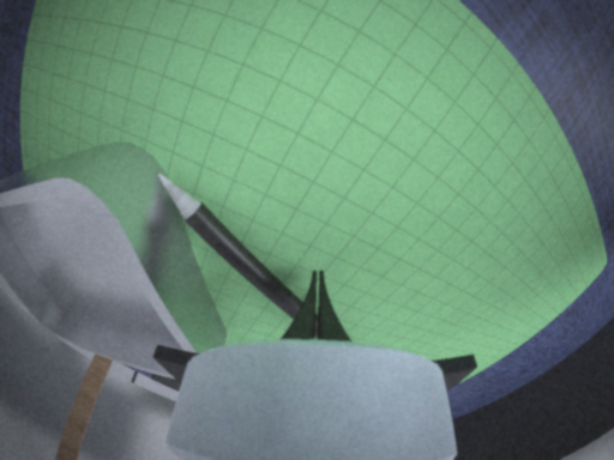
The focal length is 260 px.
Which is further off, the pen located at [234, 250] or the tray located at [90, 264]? The tray.
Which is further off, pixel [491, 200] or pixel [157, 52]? Pixel [491, 200].
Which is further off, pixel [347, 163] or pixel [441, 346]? Pixel [441, 346].
